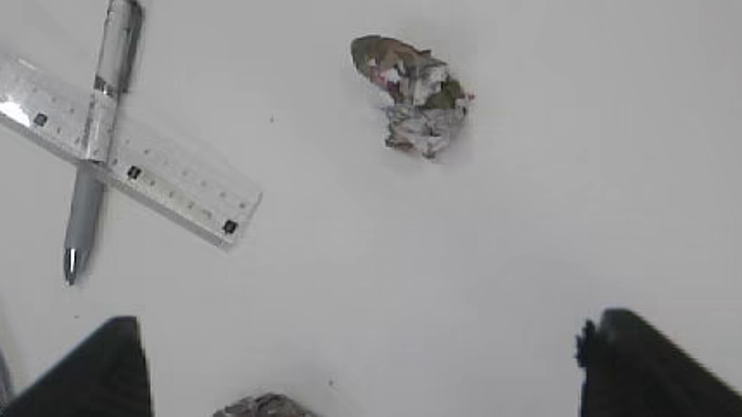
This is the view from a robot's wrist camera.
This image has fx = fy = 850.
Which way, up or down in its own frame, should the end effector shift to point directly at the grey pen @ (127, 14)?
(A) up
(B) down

B

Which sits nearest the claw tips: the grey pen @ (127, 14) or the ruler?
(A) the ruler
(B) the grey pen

A

